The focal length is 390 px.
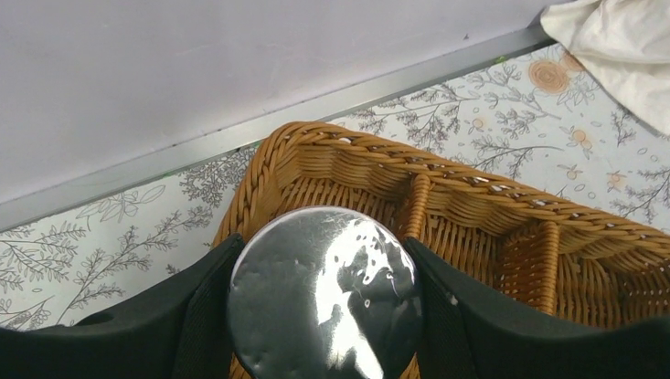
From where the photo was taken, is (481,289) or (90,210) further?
(90,210)

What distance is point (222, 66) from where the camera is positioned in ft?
0.879

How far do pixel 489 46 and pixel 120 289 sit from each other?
39.0cm

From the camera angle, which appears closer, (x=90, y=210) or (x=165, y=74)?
(x=165, y=74)

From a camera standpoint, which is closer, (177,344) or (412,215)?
(177,344)

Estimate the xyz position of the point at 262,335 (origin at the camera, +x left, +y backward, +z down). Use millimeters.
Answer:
(18, -100, 37)

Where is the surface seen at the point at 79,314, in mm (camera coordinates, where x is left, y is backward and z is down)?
(169, -255, 83)

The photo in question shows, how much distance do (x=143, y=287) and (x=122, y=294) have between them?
14 millimetres

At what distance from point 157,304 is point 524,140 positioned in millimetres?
338

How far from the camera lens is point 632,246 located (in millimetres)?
253

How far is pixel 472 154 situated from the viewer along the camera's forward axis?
33.2cm

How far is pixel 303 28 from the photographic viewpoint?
27.1cm

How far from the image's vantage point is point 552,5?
0.397 metres

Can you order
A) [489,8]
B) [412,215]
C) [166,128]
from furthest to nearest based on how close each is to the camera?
[489,8]
[166,128]
[412,215]

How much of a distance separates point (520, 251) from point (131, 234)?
0.273m

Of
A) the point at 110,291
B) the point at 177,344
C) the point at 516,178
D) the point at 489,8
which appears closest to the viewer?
the point at 177,344

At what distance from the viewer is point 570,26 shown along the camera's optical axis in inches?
15.51

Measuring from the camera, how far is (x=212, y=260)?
11.3 cm

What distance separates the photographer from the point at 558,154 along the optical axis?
13.44 inches

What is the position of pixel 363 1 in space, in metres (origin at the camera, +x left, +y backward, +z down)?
(-0.020, -0.275, -0.132)

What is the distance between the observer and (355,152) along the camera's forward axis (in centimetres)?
25.1

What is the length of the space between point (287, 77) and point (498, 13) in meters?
0.214

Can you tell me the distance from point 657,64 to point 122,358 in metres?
0.473
